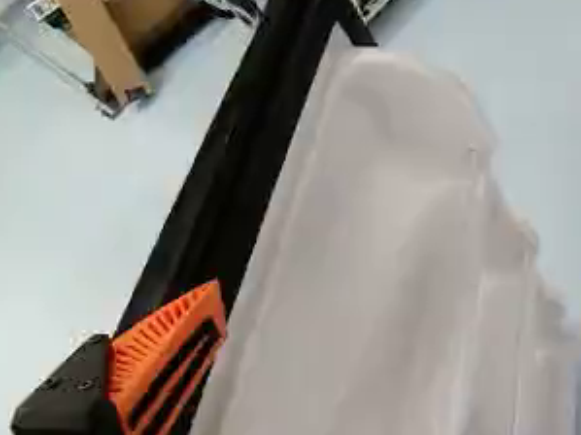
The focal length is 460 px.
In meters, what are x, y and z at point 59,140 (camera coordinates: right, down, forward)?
(-1.031, -0.360, 2.417)

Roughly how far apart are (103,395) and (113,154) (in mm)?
2062

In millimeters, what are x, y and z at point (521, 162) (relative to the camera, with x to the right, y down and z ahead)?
(533, -128, 992)

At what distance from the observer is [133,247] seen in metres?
1.682

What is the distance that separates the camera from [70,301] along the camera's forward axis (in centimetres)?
173.1

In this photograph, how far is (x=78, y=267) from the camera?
180.2 centimetres

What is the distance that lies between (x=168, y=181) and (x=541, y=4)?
53.04 inches

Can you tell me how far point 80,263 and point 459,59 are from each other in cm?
143.5

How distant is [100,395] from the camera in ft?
0.431

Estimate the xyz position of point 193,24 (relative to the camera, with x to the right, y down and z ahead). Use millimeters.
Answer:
(-425, -879, 2218)

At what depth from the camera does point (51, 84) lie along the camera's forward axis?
283.7 cm

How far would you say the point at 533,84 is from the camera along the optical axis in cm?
106.4

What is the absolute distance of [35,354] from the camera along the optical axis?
170.0 cm

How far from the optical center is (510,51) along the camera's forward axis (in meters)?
1.150

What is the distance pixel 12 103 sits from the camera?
118.63 inches
